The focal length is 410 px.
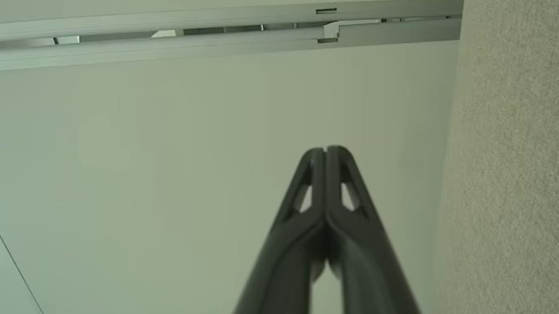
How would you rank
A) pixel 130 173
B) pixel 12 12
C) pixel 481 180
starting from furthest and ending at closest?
pixel 130 173 → pixel 12 12 → pixel 481 180

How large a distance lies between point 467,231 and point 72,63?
0.583 metres

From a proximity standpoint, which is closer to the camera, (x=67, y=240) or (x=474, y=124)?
(x=474, y=124)

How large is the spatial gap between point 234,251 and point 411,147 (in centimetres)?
40.0

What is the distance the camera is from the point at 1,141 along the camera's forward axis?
70.0cm

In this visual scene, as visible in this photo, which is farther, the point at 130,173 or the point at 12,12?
the point at 130,173

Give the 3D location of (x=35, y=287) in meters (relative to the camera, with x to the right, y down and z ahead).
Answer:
(-0.501, 0.267, 0.886)

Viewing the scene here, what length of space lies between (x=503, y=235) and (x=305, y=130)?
0.468 metres

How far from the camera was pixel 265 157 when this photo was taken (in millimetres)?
723

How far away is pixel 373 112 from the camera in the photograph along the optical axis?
69.3 centimetres

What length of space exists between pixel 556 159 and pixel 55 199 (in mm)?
782

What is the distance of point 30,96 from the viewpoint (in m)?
0.660

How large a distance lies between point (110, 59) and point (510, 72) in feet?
1.840

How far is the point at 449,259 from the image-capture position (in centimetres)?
36.0

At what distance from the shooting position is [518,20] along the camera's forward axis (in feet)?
0.711

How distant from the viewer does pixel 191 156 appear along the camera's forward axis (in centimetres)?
72.0

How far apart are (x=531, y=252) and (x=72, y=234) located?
0.793 meters

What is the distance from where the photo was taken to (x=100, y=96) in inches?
26.09

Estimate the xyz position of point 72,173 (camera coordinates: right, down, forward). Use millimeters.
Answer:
(-356, 27, 730)

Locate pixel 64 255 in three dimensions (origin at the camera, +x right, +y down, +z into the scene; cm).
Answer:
(-41.9, 19.2, 83.7)

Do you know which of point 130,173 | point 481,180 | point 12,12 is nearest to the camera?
point 481,180

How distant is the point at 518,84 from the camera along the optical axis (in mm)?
221
